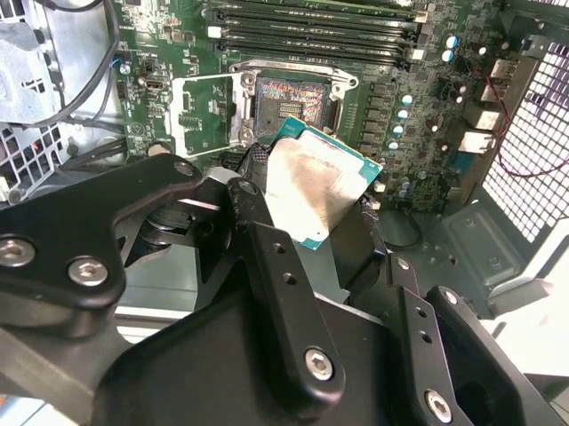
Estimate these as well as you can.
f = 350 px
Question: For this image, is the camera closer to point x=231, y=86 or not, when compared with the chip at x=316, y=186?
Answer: No

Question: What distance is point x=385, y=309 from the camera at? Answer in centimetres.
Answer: 9.7 cm

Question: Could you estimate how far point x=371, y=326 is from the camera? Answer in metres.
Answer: 0.088 m

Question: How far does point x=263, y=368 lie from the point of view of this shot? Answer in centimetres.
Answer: 6.4 cm

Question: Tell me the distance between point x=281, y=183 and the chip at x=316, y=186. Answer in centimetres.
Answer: 1.4 cm

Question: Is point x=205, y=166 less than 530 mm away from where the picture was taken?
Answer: Yes

